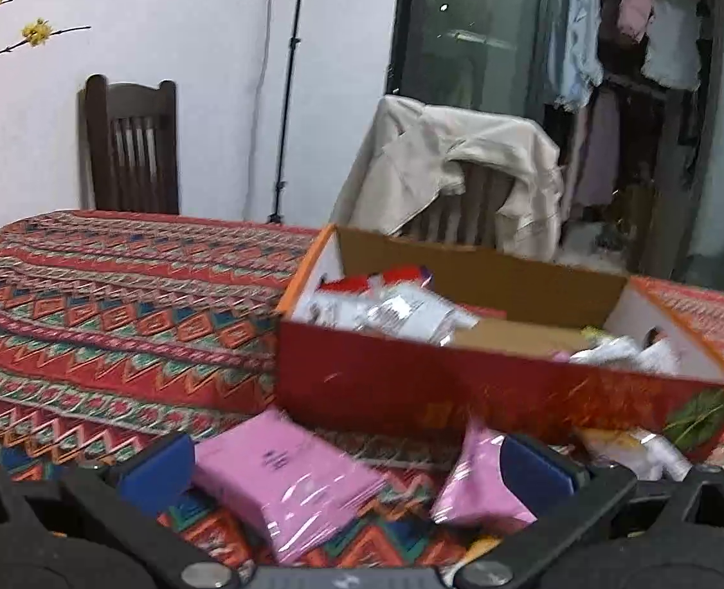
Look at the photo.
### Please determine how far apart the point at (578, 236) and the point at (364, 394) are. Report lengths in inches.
150 inches.

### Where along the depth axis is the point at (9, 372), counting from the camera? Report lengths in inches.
11 inches.

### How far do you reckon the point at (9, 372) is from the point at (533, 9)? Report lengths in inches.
89 inches.

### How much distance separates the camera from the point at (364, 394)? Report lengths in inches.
11 inches.

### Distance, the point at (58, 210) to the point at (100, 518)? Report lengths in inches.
32 inches.

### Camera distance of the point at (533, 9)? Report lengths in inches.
70 inches.

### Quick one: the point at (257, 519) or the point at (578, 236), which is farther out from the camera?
The point at (578, 236).

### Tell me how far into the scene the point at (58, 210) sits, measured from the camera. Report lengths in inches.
28 inches.

